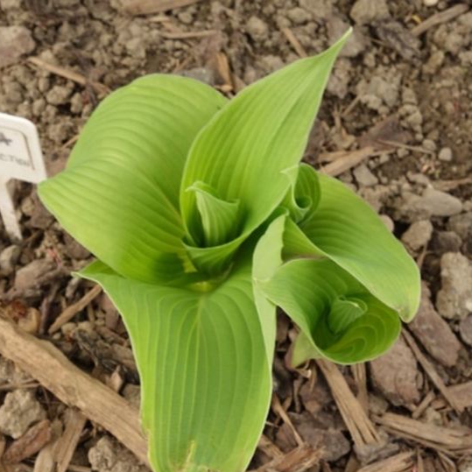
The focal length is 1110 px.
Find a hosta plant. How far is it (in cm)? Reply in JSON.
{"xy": [224, 257], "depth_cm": 51.7}
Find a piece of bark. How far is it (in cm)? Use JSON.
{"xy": [441, 435], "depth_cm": 56.8}
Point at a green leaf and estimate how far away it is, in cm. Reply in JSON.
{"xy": [198, 375], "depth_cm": 48.6}
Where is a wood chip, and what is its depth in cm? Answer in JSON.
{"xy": [58, 375], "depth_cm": 55.2}
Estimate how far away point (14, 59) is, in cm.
65.1
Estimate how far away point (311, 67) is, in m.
0.490
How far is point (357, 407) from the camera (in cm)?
56.6
